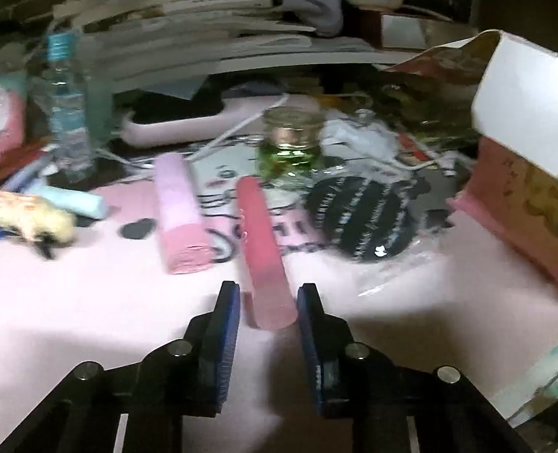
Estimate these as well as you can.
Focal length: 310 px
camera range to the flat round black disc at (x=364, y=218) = 15.9 cm
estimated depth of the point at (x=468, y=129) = 30.8 cm
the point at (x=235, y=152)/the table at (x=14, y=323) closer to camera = The table at (x=14, y=323)
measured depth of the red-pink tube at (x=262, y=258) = 13.9 cm
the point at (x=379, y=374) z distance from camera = 6.8 cm
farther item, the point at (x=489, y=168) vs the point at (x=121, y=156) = The point at (x=121, y=156)
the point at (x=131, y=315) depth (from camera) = 12.0 cm
